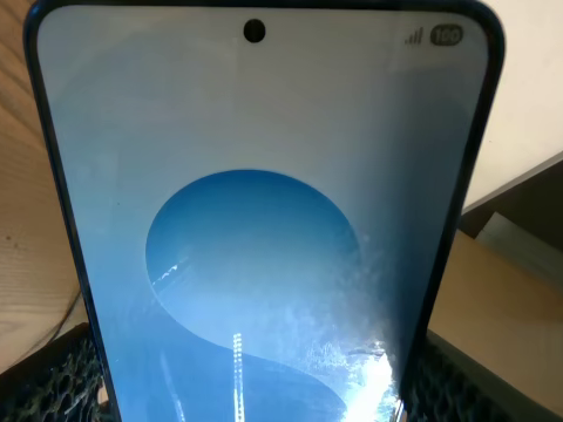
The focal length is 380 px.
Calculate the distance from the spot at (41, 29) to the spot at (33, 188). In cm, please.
approx. 28.6 cm

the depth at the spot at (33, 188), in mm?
approx. 296 mm

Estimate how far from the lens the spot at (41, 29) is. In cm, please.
approx. 6.1 cm

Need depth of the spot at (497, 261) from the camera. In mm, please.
approx. 910 mm

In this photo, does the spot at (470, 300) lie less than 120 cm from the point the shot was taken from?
yes

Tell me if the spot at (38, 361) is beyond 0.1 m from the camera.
no

